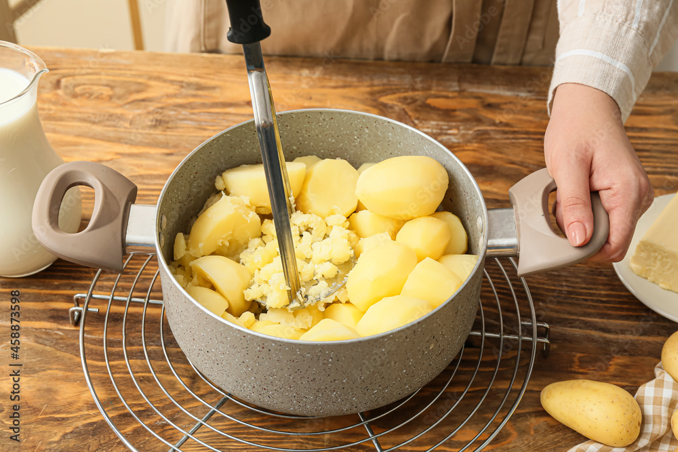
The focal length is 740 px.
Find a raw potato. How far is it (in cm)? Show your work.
Pixel: (594, 411)
Edge pixels: (542, 390), (640, 427)
Span in the image = √((640 - 542)² + (427 - 390)²) = 105 px
Physical span ≈ 6.5 cm
Depth = focal length · physical span / span in the image = 740 · 6.5 / 105 = 45.8 cm
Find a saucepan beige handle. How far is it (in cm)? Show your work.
Pixel: (539, 230)
Edge pixels: (490, 219), (605, 240)
Span in the image = √((605 - 490)² + (240 - 219)²) = 117 px
Physical span ≈ 7.0 cm
Depth = focal length · physical span / span in the image = 740 · 7.0 / 117 = 44.3 cm
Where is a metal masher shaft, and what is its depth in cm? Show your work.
Pixel: (273, 164)
Edge pixels: (253, 44), (295, 298)
Span in the image = √((295 - 253)² + (298 - 44)²) = 257 px
Physical span ≈ 14.8 cm
Depth = focal length · physical span / span in the image = 740 · 14.8 / 257 = 42.6 cm
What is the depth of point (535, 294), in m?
0.553
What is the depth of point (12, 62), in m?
0.519
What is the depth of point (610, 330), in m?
0.528
